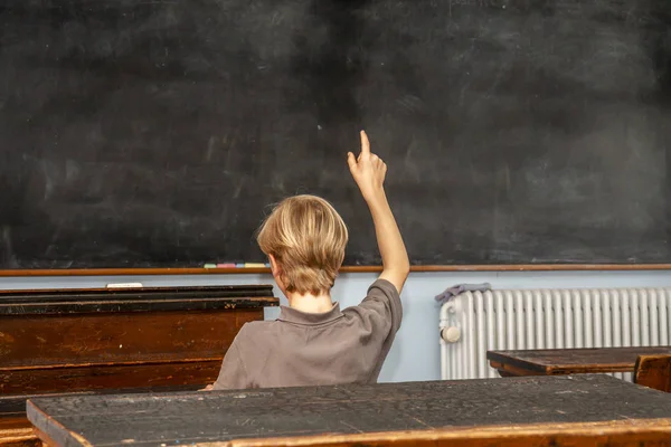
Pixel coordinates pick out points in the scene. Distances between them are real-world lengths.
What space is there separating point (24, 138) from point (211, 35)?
95 cm

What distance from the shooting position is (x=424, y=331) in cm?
406

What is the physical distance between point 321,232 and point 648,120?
3.29m

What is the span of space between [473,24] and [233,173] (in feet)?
4.78

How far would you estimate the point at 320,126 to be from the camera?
12.8 ft

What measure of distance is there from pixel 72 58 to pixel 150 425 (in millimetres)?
2940

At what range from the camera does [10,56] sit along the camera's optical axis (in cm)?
351

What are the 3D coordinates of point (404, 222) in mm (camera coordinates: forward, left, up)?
(4016, -336, 3)

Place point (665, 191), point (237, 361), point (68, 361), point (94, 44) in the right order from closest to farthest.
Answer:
1. point (237, 361)
2. point (68, 361)
3. point (94, 44)
4. point (665, 191)

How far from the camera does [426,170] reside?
405cm

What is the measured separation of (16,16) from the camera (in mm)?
3512

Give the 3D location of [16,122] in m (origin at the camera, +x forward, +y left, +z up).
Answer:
(3.50, 1.36, 0.43)

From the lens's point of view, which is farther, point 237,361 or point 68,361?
point 68,361

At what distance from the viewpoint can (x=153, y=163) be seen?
12.0 ft

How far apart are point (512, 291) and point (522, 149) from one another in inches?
29.0

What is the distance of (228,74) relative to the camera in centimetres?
379

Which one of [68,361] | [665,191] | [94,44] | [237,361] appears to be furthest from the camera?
[665,191]

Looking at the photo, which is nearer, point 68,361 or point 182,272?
point 68,361

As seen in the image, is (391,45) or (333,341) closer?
(333,341)

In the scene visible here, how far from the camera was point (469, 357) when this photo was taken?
394cm

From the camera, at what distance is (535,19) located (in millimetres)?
4250

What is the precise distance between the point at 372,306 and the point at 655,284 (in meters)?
3.23

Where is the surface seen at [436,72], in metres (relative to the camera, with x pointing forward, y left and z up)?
(4.09, -0.50, 0.75)
